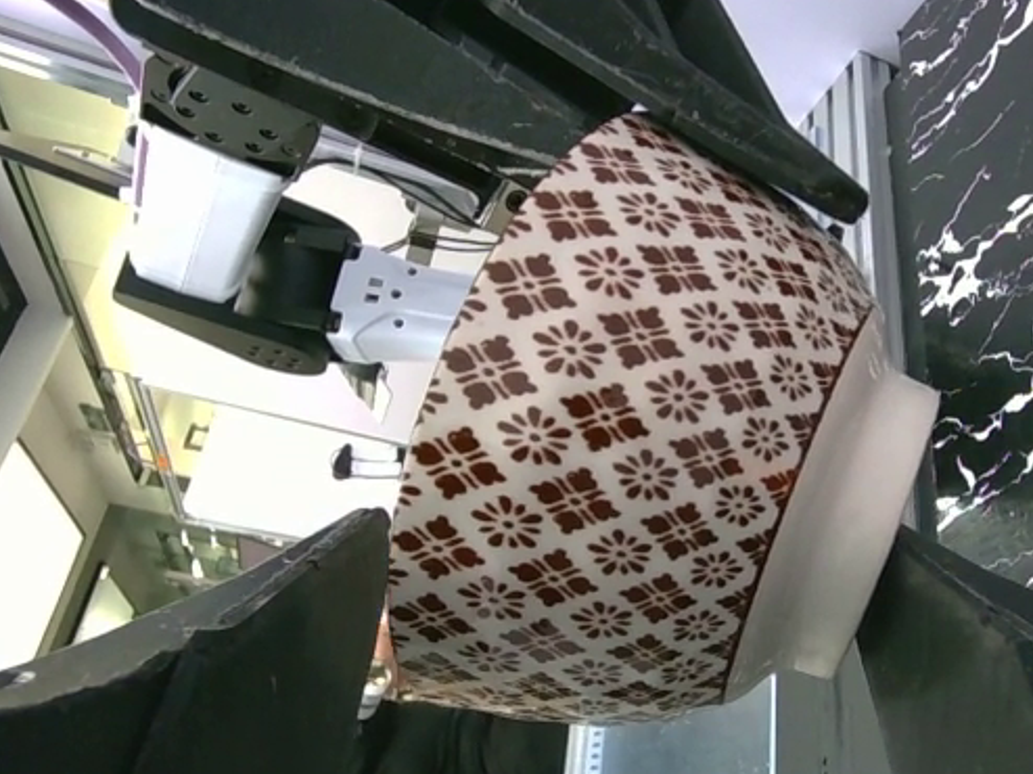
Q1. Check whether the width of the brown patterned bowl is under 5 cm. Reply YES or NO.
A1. NO.

